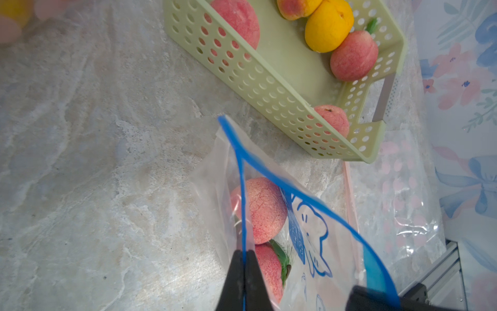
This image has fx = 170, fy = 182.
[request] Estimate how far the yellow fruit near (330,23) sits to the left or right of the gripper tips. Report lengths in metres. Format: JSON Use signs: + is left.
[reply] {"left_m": -0.119}
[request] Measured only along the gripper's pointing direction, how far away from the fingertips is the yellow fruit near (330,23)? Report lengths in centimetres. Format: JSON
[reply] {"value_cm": 23.3}
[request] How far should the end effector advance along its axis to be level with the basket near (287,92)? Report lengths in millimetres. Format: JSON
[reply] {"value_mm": 123}
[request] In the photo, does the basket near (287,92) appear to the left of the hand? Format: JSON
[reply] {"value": false}
